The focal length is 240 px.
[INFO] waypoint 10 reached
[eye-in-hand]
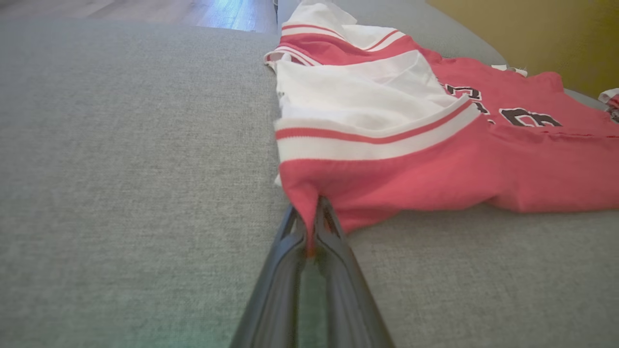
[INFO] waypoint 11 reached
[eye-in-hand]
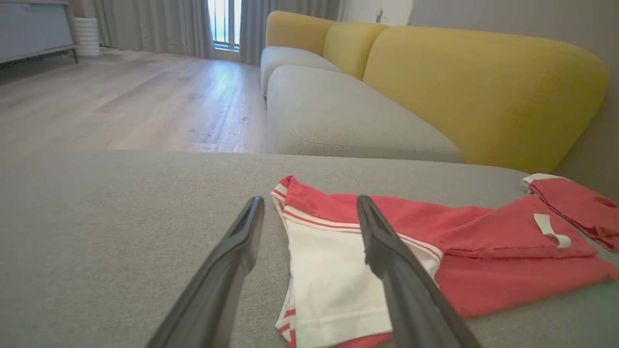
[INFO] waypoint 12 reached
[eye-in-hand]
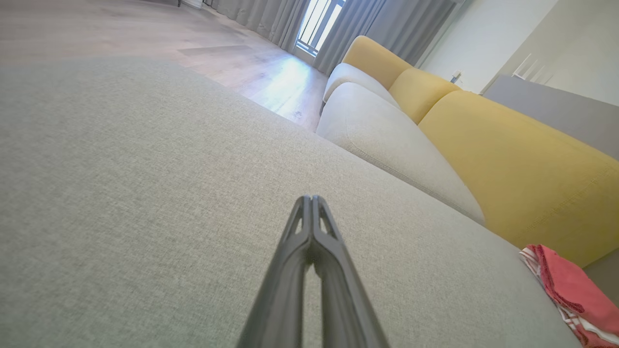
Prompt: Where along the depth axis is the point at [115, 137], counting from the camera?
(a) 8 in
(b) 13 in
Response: a

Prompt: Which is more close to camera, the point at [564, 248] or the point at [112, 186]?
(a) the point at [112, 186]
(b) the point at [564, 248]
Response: a

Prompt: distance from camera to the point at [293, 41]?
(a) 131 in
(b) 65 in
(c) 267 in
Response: a

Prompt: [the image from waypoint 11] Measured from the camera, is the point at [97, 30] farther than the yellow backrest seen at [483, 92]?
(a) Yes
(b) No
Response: a

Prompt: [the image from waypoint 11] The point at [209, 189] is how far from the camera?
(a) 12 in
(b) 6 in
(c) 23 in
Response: a

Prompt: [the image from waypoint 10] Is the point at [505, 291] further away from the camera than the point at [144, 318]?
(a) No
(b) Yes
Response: b

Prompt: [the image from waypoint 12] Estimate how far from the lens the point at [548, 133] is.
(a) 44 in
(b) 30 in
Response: b

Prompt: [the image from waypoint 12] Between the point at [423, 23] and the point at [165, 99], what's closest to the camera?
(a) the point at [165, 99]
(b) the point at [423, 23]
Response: a

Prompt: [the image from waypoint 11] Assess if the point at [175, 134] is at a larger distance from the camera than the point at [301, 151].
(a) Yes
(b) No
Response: a

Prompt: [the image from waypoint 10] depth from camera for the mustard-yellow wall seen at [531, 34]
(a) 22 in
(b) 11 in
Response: a

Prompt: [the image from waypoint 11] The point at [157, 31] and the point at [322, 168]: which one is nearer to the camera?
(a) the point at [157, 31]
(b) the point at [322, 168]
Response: b

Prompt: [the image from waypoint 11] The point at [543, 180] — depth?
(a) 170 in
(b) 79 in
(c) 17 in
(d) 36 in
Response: c

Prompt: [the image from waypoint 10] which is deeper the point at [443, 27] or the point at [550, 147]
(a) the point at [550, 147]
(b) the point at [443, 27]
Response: b

